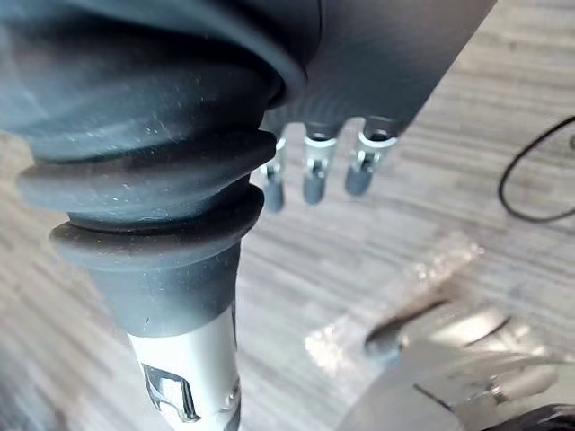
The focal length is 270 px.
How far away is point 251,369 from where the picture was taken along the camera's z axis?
645 mm

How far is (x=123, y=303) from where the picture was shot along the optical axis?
3.33 inches

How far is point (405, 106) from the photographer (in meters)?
0.10

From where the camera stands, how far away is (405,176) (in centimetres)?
54.6

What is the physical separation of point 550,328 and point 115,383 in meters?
1.03

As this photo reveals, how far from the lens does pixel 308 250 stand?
2.053ft

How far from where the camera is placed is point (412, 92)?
91 mm

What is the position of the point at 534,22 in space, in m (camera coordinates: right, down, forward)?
(0.466, -0.377, 0.488)

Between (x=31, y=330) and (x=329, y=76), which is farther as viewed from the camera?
(x=31, y=330)

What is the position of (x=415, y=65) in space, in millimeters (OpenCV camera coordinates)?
(39, -47, 79)

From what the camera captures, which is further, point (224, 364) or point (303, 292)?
point (303, 292)

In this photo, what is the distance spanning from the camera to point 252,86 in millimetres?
62

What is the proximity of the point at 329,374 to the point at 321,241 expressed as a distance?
285mm

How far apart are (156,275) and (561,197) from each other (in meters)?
0.64

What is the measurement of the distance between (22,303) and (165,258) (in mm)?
1298

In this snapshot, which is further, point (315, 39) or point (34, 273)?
point (34, 273)

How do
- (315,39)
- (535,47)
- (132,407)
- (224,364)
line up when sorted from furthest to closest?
(132,407)
(535,47)
(224,364)
(315,39)

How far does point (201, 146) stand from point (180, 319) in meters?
0.06

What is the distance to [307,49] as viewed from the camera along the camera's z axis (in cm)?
6.3

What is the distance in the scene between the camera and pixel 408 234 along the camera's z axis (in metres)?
0.57

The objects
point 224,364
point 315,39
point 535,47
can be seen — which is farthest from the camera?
point 535,47

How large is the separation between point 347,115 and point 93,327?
1.01 m

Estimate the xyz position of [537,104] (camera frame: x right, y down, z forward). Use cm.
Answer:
(44.8, -21.5, 47.2)
